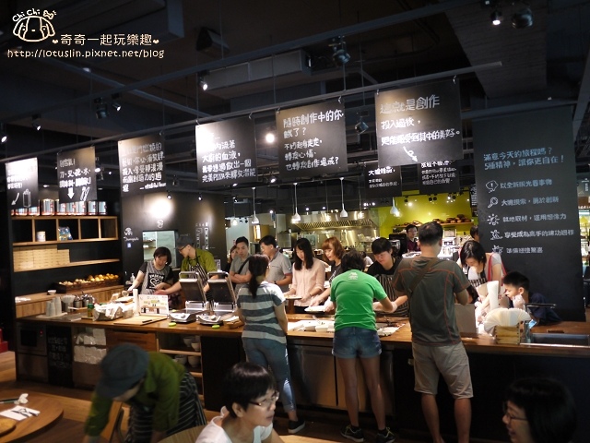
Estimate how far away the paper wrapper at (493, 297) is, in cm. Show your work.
Endpoints: (493, 280), (494, 309)
Real size ≈ 22.9 cm
Size in pixels = √((494 - 493)² + (309 - 280)²) = 29 px
Focal length ≈ 480 px
Distance from the camera = focal length · real size / size in pixels = 480 · 22.9 / 29 = 379.0 cm
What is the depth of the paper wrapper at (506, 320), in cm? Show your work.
Endpoints: (483, 325), (528, 314)
Real size ≈ 34.5 cm
Size in pixels = √((528 - 483)² + (325 - 314)²) = 46 px
Distance from the camera = focal length · real size / size in pixels = 480 · 34.5 / 46 = 360.0 cm
